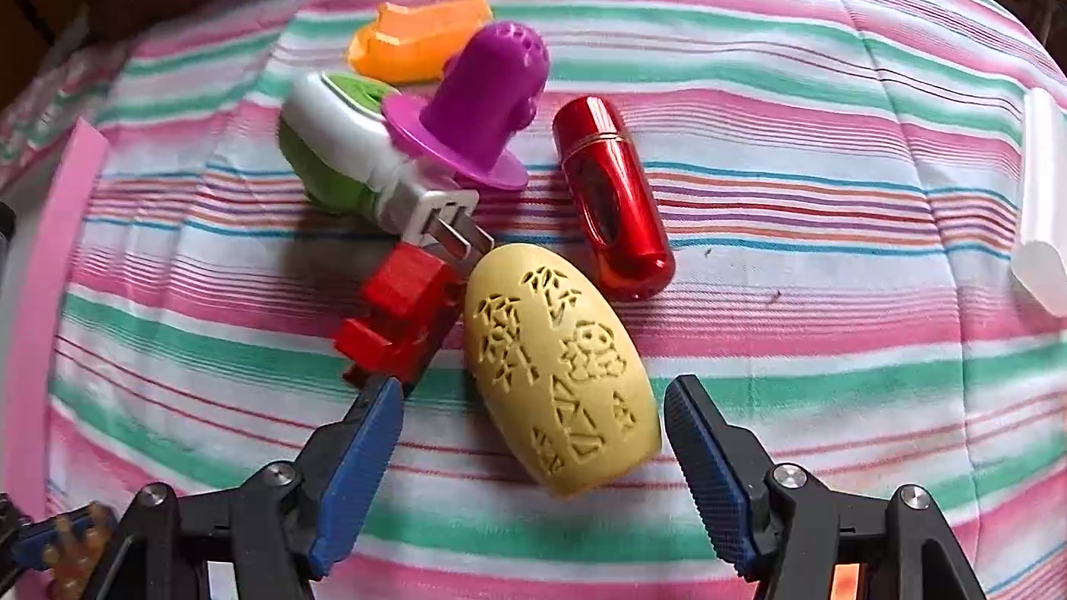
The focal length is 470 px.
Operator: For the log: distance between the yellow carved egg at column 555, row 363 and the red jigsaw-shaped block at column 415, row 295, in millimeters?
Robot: 41 millimeters.
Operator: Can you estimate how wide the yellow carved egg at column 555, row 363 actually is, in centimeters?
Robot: 4.2 centimeters.
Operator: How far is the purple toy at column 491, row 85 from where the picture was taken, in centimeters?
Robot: 13.5 centimeters.
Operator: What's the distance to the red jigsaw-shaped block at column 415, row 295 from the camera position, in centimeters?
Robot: 12.2 centimeters.
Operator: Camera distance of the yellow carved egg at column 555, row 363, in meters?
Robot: 0.114 meters.
